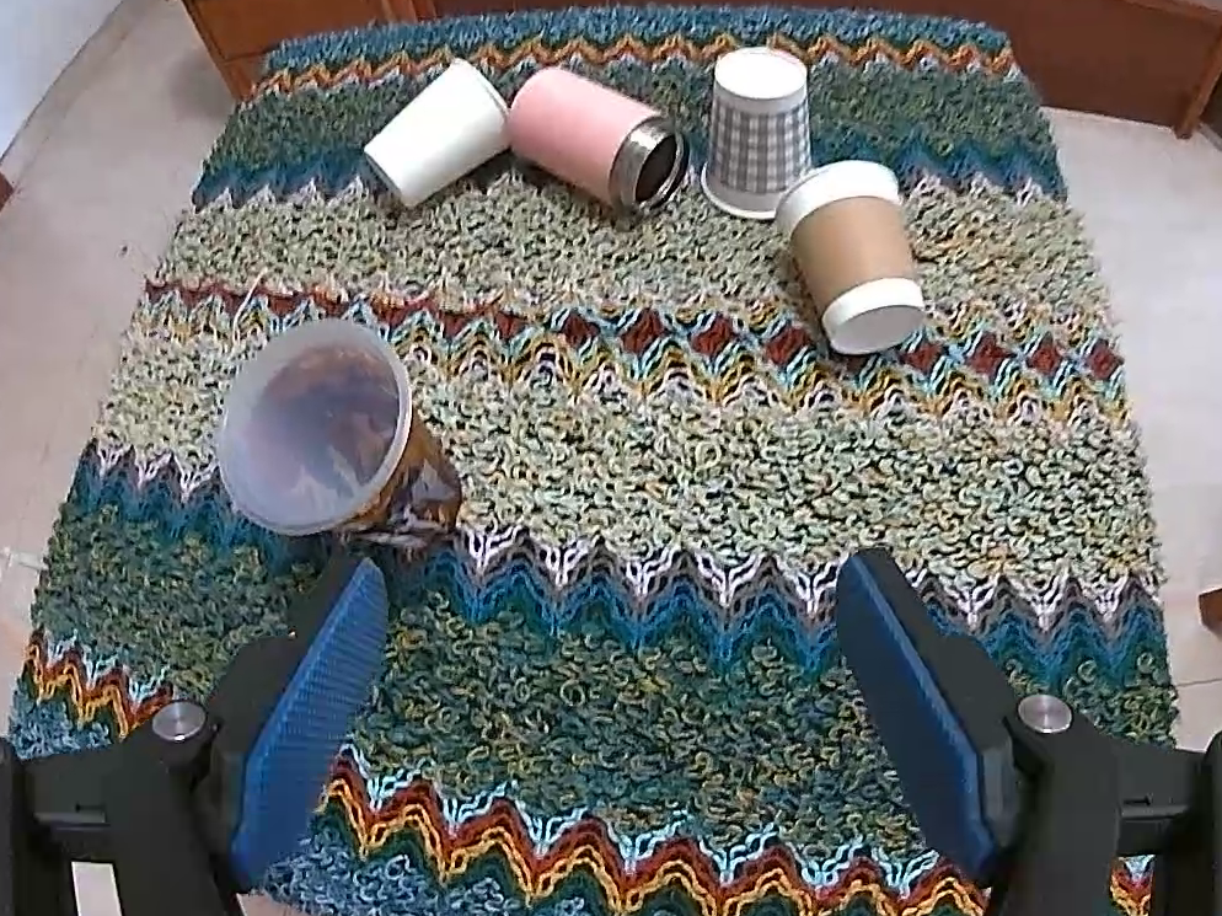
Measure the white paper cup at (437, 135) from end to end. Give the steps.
Real size ≈ 9.2 cm
Opposite edges: (381, 179), (496, 91)
Size in pixels = √((496 - 381)² + (179 - 91)²) = 145 px
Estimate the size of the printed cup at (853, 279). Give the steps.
Real size ≈ 10.0 cm
Opposite edges: (828, 166), (870, 352)
Size in pixels = √((870 - 828)² + (352 - 166)²) = 191 px
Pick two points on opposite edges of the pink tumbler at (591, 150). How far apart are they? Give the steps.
Real size ≈ 6.3 cm
Opposite edges: (574, 186), (620, 94)
Size in pixels = √((620 - 574)² + (186 - 94)²) = 103 px
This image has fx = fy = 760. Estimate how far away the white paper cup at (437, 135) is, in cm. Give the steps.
Depth = focal length · real size / size in pixels = 760 · 9.2 / 145 = 48.2 cm
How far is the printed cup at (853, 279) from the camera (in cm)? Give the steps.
Depth = focal length · real size / size in pixels = 760 · 10.0 / 191 = 39.8 cm
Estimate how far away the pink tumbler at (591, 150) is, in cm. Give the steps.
Depth = focal length · real size / size in pixels = 760 · 6.3 / 103 = 46.5 cm
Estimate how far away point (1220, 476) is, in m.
0.963
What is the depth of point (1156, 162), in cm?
131.6
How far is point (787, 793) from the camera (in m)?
0.292
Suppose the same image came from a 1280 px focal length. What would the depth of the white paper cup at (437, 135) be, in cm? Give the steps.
Depth = focal length · real size / size in pixels = 1280 · 9.2 / 145 = 81.2 cm
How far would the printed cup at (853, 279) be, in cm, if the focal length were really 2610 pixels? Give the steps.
Depth = focal length · real size / size in pixels = 2610 · 10.0 / 191 = 136.6 cm
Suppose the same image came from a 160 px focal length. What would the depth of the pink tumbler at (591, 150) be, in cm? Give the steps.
Depth = focal length · real size / size in pixels = 160 · 6.3 / 103 = 9.8 cm
